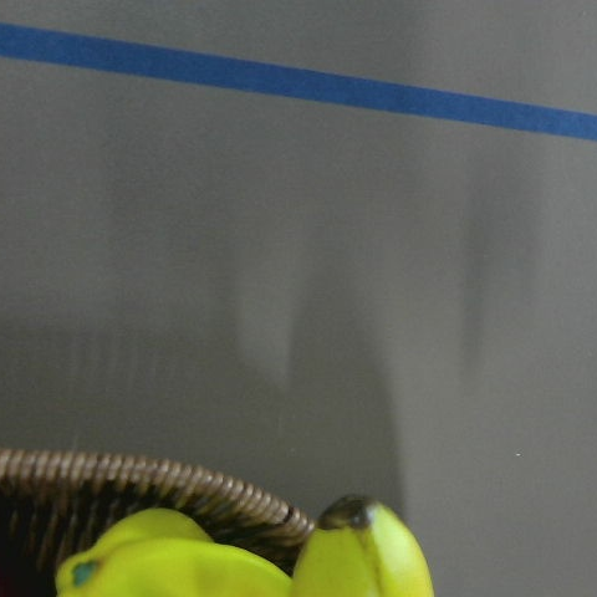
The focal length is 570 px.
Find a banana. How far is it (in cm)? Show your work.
Position in the image: (362, 552)
Edges: (304, 546), (419, 546)
Size in the image = 419 - 304 = 115 px
Actual size ≈ 2.9 cm
Depth = focal length * actual size / size in the image = 570 * 2.9 / 115 = 14.4 cm
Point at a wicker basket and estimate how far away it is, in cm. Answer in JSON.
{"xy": [47, 503], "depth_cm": 17.8}
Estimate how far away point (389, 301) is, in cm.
22.3
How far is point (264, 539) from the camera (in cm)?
17.9
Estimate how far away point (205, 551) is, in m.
0.159
